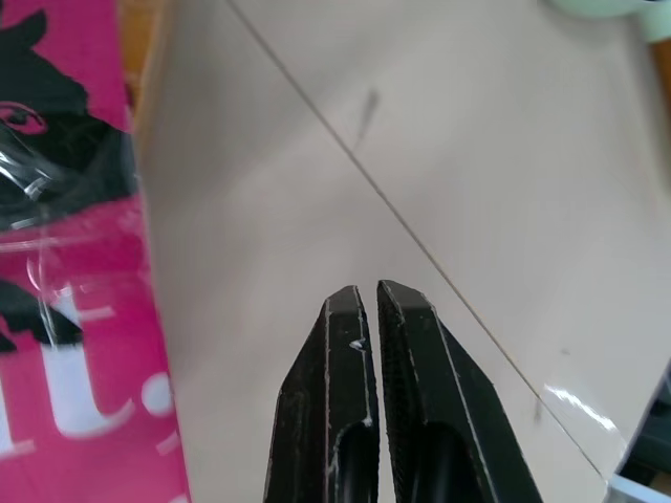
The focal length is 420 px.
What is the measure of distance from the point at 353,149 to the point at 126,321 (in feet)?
0.41

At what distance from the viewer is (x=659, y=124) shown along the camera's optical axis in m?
0.28

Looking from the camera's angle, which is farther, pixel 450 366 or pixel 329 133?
pixel 329 133

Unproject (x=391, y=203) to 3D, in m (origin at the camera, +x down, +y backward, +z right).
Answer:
(-0.022, -0.191, 0.028)

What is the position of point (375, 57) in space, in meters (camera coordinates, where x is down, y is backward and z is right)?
(-0.087, -0.183, 0.020)

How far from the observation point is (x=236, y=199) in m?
0.15

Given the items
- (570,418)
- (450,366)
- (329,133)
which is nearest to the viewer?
(450,366)

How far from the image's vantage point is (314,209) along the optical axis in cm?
17.2

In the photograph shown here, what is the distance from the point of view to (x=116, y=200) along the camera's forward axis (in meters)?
0.08

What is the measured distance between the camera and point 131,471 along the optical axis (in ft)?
0.27

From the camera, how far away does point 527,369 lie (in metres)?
0.24

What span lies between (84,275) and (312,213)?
0.334 feet

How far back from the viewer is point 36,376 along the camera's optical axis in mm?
78

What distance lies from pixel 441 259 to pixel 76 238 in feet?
0.55

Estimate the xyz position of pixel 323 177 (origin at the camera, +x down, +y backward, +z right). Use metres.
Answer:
(-0.031, -0.174, -0.003)

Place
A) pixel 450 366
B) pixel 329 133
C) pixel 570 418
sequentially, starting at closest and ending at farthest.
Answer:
pixel 450 366 < pixel 329 133 < pixel 570 418

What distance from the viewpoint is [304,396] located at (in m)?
0.07

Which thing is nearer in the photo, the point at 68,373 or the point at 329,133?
the point at 68,373

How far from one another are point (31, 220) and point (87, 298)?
0.02m

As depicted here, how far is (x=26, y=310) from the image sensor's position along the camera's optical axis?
0.260ft

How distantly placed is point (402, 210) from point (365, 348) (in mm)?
131

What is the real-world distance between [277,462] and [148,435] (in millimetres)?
38
